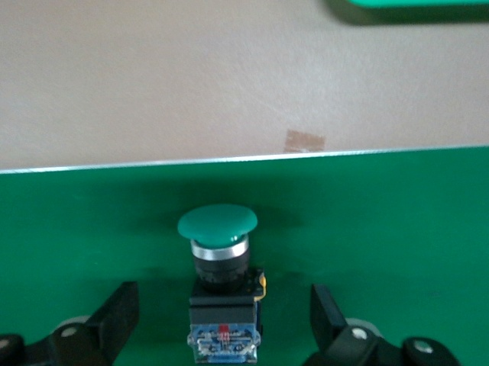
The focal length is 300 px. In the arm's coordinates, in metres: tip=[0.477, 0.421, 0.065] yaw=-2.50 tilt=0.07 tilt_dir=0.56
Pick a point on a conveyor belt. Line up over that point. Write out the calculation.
Conveyor belt: at (382, 197)
Where the gripper would land: (226, 291)
Error right in the picture ≈ 0.082 m
Error up in the picture ≈ 0.053 m
Picture right, in the arm's axes = (cos(yaw), sin(yaw)) = (cos(-2.50), sin(-2.50)) = (-0.801, -0.598)
Picture up, in the arm's axes = (-sin(yaw), cos(yaw)) = (0.598, -0.801)
Move = error right * picture right + error up * picture up = 0.082 * (-0.801, -0.598) + 0.053 * (0.598, -0.801) = (-0.034, -0.091) m
Goal = tip + move = (0.477, 0.421) + (-0.034, -0.091) = (0.443, 0.330) m
Length of the move = sqrt((-0.034)^2 + (-0.091)^2) = 0.097 m
Lined up to begin with (within 0.02 m)? 0.097 >= 0.02, so no
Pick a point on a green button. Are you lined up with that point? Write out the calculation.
Green button: at (218, 226)
Where the gripper would land: (226, 291)
Error right in the picture ≈ -0.002 m
Error up in the picture ≈ 0.041 m
Picture right, in the arm's axes = (cos(yaw), sin(yaw)) = (cos(-2.50), sin(-2.50)) = (-0.801, -0.598)
Picture up, in the arm's axes = (-sin(yaw), cos(yaw)) = (0.598, -0.801)
Move = error right * picture right + error up * picture up = -0.002 * (-0.801, -0.598) + 0.041 * (0.598, -0.801) = (0.026, -0.032) m
Goal = tip + move = (0.477, 0.421) + (0.026, -0.032) = (0.503, 0.389) m
Length of the move = sqrt(0.026^2 + (-0.032)^2) = 0.041 m
Lined up (within 0.02 m)? 0.041 >= 0.02, so no
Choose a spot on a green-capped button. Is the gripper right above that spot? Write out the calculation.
Green-capped button: at (220, 263)
Where the gripper would land: (226, 291)
Error right in the picture ≈ 0.000 m
Error up in the picture ≈ 0.025 m
Picture right, in the arm's axes = (cos(yaw), sin(yaw)) = (cos(-2.50), sin(-2.50)) = (-0.801, -0.598)
Picture up, in the arm's axes = (-sin(yaw), cos(yaw)) = (0.598, -0.801)
Move = error right * picture right + error up * picture up = 0.000 * (-0.801, -0.598) + 0.025 * (0.598, -0.801) = (0.015, -0.020) m
Goal = tip + move = (0.477, 0.421) + (0.015, -0.020) = (0.492, 0.401) m
Length of the move = sqrt(0.015^2 + (-0.020)^2) = 0.025 m
Lined up (within 0.02 m)? 0.025 >= 0.02, so no
